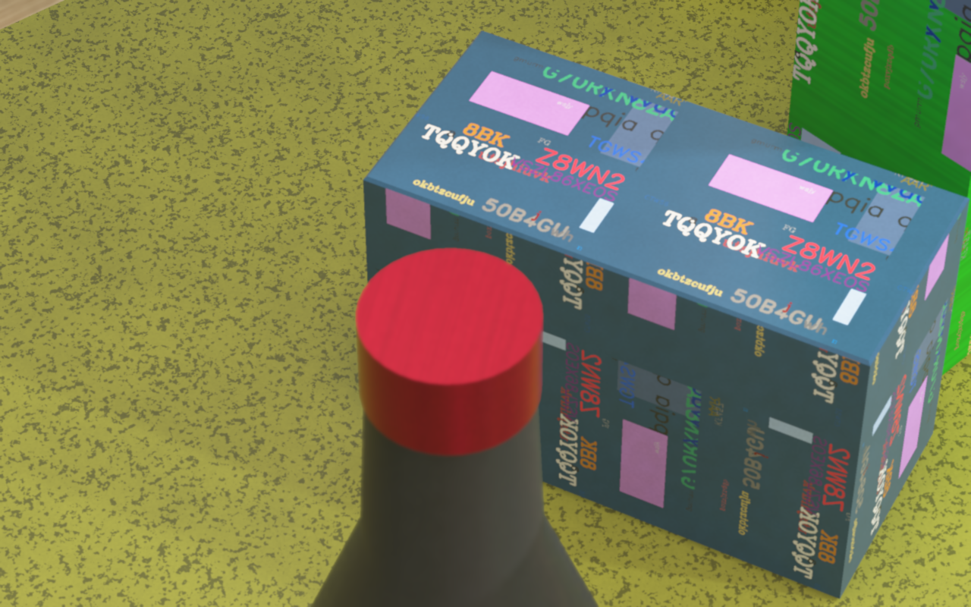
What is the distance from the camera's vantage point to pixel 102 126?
859 millimetres

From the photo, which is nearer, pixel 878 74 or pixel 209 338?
pixel 878 74

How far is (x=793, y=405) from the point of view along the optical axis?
70.2cm

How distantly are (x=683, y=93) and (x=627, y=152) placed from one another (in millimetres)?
144

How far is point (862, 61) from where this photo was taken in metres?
0.75

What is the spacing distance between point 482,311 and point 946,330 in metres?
0.28

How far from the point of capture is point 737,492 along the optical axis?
2.404 ft

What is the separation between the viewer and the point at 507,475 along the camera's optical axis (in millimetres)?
500

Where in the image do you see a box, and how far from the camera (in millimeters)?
(692, 300), 695 millimeters

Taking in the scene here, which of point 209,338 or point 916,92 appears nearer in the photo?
point 916,92

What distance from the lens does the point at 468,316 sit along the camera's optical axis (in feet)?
1.60

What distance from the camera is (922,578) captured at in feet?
2.45

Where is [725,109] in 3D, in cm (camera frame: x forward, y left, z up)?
(86.3, -6.8, 5.5)

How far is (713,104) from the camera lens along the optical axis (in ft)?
2.84

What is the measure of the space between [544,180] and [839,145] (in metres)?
0.09

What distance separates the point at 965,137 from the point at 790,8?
0.554 feet

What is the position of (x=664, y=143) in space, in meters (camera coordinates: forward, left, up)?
(0.730, -0.043, 0.038)

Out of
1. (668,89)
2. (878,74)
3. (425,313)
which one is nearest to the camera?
(425,313)
